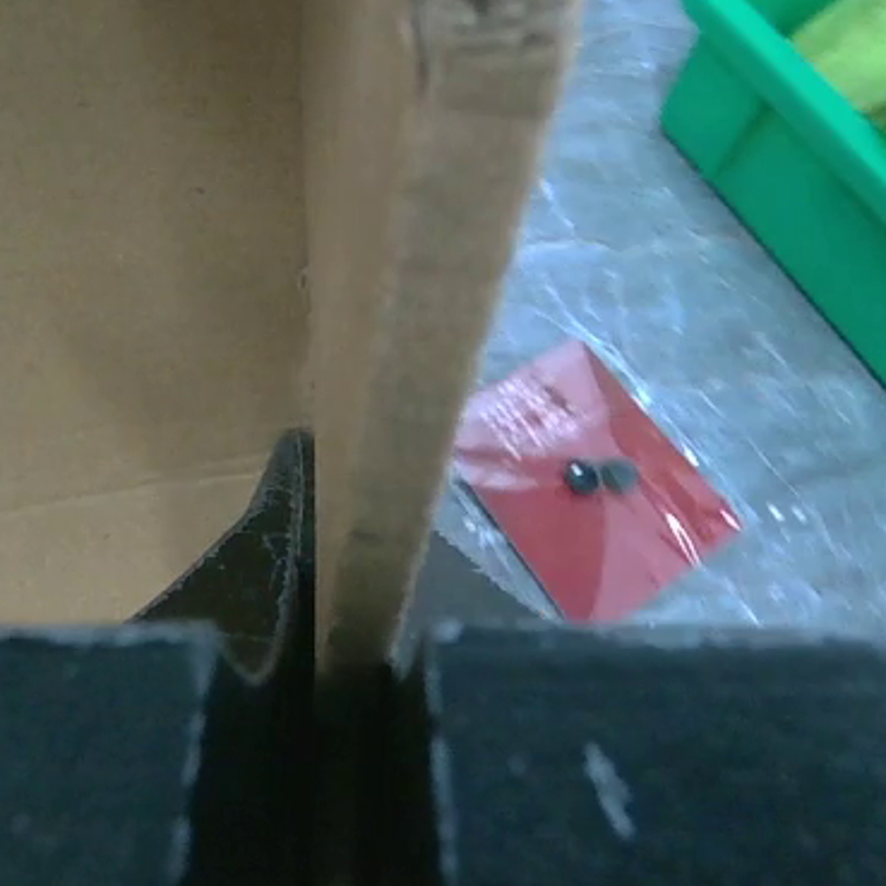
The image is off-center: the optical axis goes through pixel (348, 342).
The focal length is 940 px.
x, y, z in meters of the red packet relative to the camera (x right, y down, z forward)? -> (0.079, 0.047, 0.251)
